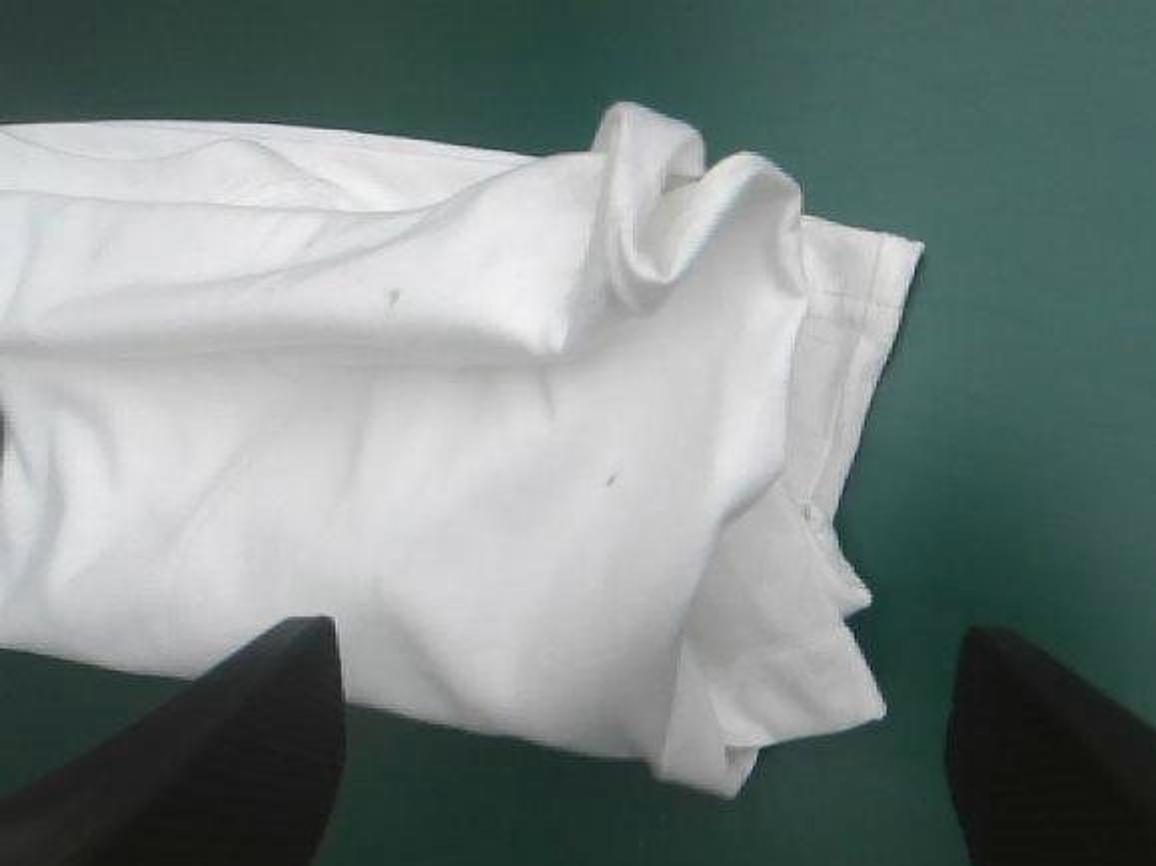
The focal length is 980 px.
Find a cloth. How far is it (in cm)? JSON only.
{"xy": [627, 503], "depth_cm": 21.6}
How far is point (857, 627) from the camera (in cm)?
22.8
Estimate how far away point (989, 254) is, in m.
0.228
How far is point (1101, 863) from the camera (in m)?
0.087
